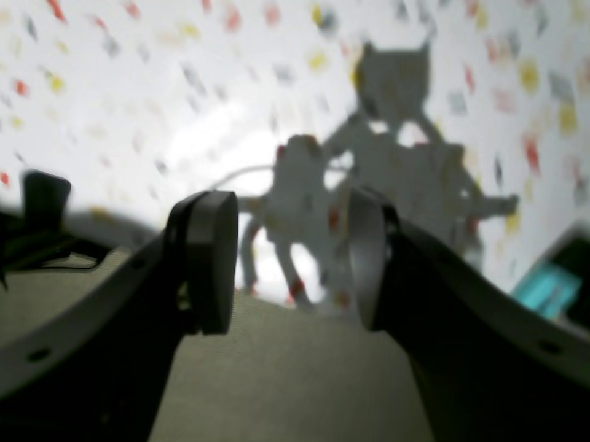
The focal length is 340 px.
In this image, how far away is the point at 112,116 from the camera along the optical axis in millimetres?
218

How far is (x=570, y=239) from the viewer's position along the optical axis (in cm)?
27.9

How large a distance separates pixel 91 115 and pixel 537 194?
32.9 cm

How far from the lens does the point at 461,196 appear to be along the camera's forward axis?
258 millimetres

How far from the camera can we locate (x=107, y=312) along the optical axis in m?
0.06

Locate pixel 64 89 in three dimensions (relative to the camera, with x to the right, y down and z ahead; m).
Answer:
(-0.148, -0.085, 0.212)

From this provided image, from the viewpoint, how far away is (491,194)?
0.855 ft

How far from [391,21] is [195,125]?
0.15 meters

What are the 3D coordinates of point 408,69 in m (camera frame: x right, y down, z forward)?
(0.076, -0.102, 0.227)

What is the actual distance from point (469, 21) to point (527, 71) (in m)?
0.06

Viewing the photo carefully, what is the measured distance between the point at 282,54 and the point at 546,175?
0.717 feet

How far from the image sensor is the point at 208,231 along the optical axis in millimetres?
85

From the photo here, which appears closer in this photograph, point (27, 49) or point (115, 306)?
point (115, 306)

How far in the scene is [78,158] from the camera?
22.3 cm

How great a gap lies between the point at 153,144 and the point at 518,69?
0.848 ft

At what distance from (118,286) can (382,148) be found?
0.21m

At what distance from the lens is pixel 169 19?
20.6 cm

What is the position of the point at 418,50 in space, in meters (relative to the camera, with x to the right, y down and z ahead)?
(0.082, -0.114, 0.226)

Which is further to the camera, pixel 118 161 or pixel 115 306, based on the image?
pixel 118 161

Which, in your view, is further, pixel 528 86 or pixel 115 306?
pixel 528 86

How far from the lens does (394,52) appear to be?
225 mm
